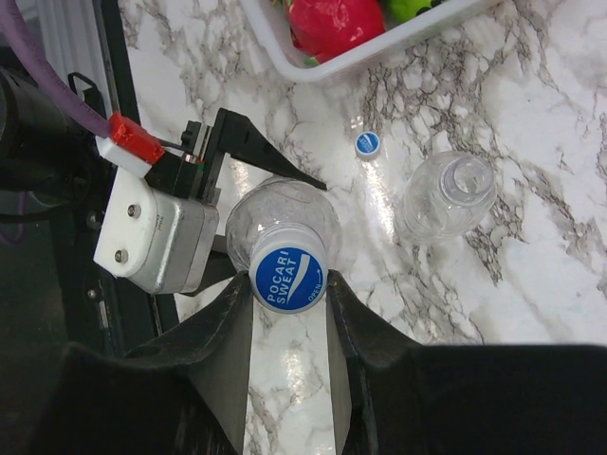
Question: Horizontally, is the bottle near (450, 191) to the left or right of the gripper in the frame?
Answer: right

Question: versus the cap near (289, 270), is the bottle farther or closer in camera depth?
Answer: farther

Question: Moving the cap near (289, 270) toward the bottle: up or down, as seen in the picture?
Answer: up

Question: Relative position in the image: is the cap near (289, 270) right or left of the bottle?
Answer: left

